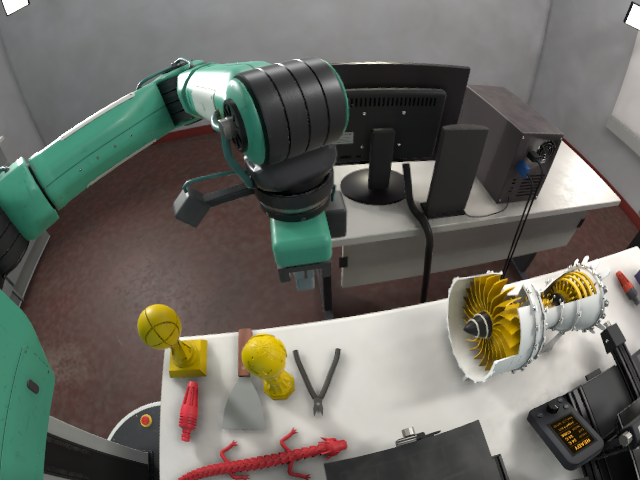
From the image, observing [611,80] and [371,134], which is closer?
[371,134]

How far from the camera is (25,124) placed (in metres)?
2.080

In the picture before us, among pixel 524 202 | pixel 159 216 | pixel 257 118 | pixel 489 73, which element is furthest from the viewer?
pixel 489 73

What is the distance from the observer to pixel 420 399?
0.525 m

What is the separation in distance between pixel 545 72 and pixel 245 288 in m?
3.459

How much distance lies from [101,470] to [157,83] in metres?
0.901

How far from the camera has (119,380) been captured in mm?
1254

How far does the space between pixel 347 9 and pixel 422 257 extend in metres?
2.196

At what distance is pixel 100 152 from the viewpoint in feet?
1.262

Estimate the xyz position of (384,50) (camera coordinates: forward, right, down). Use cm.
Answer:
(243.8, 55.2, -162.1)

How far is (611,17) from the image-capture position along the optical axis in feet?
4.748

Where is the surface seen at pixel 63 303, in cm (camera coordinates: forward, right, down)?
(154.5, -157.0, 38.9)

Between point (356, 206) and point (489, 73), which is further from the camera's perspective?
point (489, 73)

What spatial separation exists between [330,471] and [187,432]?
0.270 m

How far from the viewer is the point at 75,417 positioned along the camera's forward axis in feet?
3.597

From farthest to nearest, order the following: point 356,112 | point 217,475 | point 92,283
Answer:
point 92,283
point 356,112
point 217,475

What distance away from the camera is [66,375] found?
1240mm

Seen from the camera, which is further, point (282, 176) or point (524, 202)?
point (524, 202)

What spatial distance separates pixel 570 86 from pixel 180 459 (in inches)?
144.44

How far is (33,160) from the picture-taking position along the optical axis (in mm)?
325

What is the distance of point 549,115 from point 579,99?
47.2 centimetres

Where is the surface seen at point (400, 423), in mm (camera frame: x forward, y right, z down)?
(498, 141, 321)

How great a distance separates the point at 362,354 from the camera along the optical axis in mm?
595
